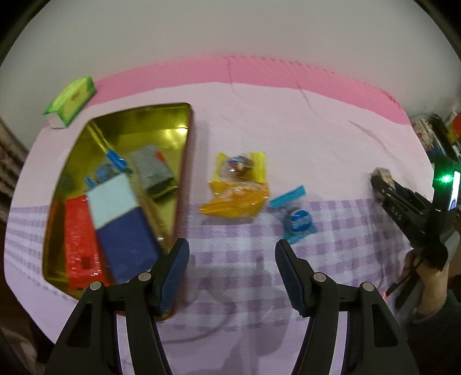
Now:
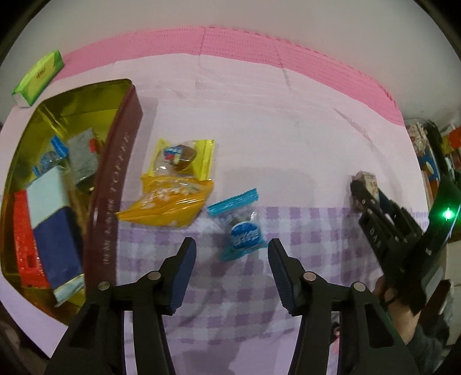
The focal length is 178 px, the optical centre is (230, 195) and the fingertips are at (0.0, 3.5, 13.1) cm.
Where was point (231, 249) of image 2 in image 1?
[291, 233]
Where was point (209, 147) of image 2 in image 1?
[262, 157]
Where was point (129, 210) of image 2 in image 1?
[211, 204]
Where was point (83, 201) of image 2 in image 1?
[151, 204]
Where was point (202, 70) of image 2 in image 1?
[237, 96]
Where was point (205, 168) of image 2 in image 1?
[262, 173]
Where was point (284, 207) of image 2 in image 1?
[323, 201]
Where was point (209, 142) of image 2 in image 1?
[262, 154]
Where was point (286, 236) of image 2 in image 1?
[328, 223]
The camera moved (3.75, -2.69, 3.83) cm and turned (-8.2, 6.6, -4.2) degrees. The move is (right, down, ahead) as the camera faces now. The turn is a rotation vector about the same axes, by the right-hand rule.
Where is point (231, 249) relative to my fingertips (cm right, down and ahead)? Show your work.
In image 1: (291, 233)
Lens distortion: small
With the camera's turn undone = (291, 233) rotated by (8.2, -6.6, 4.2) degrees = (266, 210)
Shift in y = 210 - 249 = -39 px
Pixels from centre = 210 - 195 = 15 px
Depth = (focal length · move down - pixels from centre · move ahead) / shift = (178 · (-2.69) - 15 · 3.83) / (-39) = (-478.82 - 57.45) / (-39) = -536.27 / (-39) = 13.8 cm
Right of the camera ≈ 0.0 cm
Down from the camera ≈ 4.3 cm
From the fingertips = (right, down, depth) - fingertips = (0.0, 4.3, 13.8) - (0.0, 3.5, 13.1) = (0.0, 0.8, 0.7) cm
Between the fingers? yes
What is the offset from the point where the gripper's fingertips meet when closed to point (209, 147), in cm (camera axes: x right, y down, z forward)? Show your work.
In image 1: (262, 157)
Lens distortion: small
With the camera's turn undone = (262, 157) rotated by (8.2, -6.6, 4.2) degrees = (246, 132)
Shift in x = 246 - 209 = 37 px
Pixels from centre = 246 - 230 = 16 px
Depth = (focal length · move right - pixels from centre · move ahead) / shift = (178 · 3.75 - 16 · 3.83) / 37 = (667.5 - 61.28) / 37 = 606.22 / 37 = 16.4 cm
Right of the camera ≈ -2.0 cm
Down from the camera ≈ -4.6 cm
From the fingertips = (right, down, depth) - fingertips = (-2.0, -4.6, 16.4) - (0.0, 3.5, 13.1) = (-2.0, -8.1, 3.3) cm
Between the fingers? no
